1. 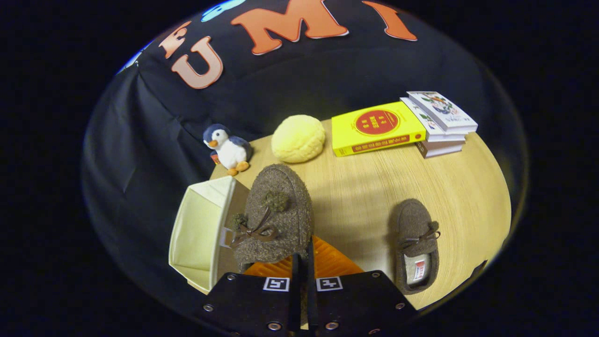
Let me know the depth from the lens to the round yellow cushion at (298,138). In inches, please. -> The camera is 15 inches from the round yellow cushion at (298,138).
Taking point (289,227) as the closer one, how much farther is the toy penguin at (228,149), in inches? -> Close to 15 inches.
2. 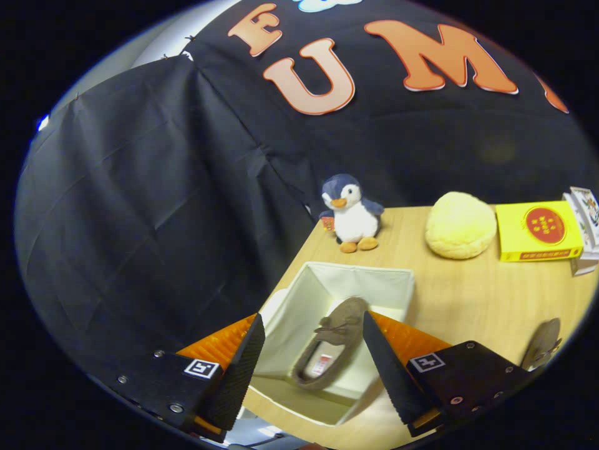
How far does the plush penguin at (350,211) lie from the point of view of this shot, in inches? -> Roughly 20 inches from the viewpoint.
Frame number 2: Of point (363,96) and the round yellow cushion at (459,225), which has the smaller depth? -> The round yellow cushion at (459,225) sits closer.
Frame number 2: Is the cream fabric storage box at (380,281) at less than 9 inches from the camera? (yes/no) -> No.
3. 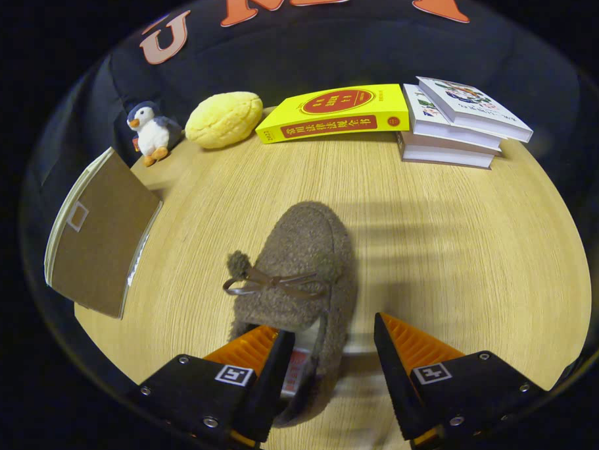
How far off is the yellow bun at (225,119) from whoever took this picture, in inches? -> The depth is 14 inches.
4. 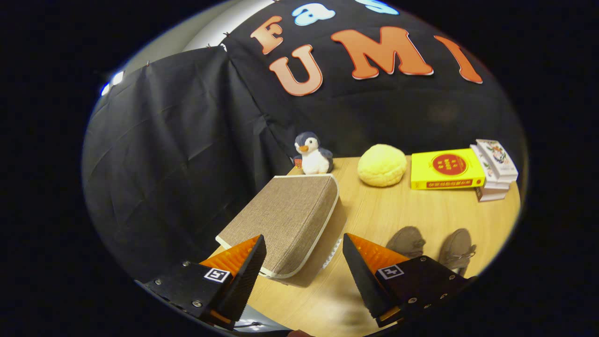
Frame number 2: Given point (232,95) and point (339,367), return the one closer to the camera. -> Point (339,367), it seems.
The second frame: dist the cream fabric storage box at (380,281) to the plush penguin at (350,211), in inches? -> Just about 10 inches.
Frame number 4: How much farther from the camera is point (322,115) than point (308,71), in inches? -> 6 inches behind.
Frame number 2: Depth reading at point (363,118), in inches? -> Somewhere near 21 inches.
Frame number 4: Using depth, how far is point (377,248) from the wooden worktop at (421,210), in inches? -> Best guess: 14 inches.
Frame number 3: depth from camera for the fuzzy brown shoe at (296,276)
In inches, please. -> That's 6 inches.
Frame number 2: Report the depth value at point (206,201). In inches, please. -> About 29 inches from the camera.
